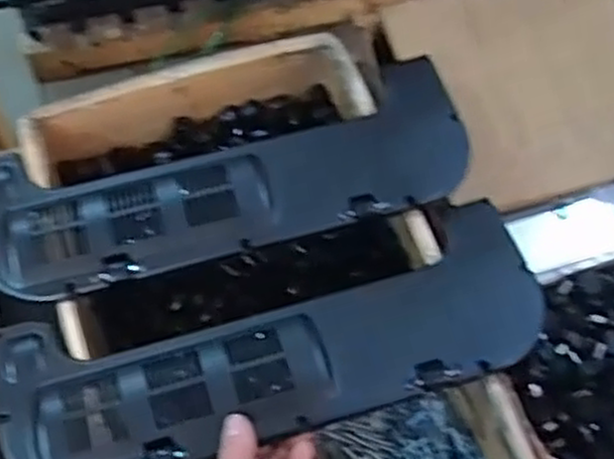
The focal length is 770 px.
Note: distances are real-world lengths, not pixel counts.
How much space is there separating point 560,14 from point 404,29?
0.553 feet

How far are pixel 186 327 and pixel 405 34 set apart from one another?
41.2 centimetres

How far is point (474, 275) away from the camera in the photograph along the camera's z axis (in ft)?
2.308

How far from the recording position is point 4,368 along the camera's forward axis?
660 millimetres

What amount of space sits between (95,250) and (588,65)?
0.560 m

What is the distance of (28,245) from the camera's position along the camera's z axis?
0.697 m

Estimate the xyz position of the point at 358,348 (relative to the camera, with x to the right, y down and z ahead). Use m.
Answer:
(0.044, 0.103, 0.670)

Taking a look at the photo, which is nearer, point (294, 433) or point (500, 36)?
point (294, 433)

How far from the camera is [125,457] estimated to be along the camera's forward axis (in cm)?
61.3

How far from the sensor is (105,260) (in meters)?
0.699

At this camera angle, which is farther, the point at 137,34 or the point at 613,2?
the point at 137,34

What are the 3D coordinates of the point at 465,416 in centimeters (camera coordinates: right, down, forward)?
(15.6, 18.4, 76.7)

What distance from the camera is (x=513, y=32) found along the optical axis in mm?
871

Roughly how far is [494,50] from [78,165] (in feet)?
1.582

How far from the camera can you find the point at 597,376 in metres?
0.784

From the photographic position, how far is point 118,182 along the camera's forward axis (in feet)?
2.397

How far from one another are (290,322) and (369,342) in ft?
0.232

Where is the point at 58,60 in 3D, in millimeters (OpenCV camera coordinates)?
(-581, -395, 1786)

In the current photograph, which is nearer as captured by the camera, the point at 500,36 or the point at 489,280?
the point at 489,280

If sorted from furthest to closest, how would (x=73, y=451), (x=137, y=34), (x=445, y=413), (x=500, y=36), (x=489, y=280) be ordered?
1. (x=137, y=34)
2. (x=500, y=36)
3. (x=445, y=413)
4. (x=489, y=280)
5. (x=73, y=451)

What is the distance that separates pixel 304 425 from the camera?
24.94 inches

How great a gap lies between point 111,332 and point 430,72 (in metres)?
0.436

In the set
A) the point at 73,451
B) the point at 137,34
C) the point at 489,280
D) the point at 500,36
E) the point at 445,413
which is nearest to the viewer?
the point at 73,451
